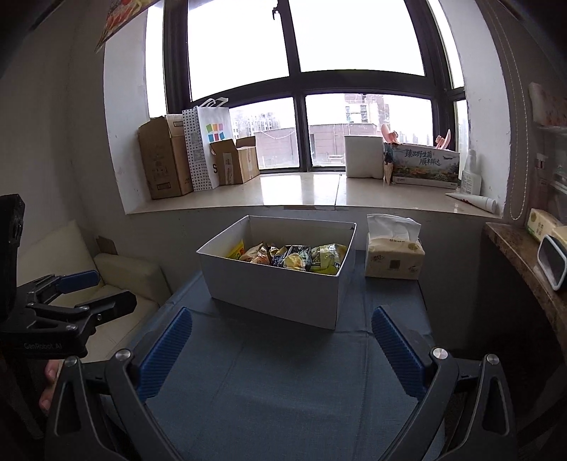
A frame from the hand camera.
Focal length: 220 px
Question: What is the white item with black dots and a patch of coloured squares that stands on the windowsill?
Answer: A paper gift or shopping bag.

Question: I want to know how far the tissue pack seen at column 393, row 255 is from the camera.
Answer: Approximately 43.1 cm.

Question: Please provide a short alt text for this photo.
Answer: A robotic gripper faces a cloth-covered table bearing a white box of packaged items, in front of a large window.

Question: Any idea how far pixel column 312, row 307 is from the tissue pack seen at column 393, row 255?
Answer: Approximately 22.4 cm.

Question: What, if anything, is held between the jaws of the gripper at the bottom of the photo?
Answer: Nothing.

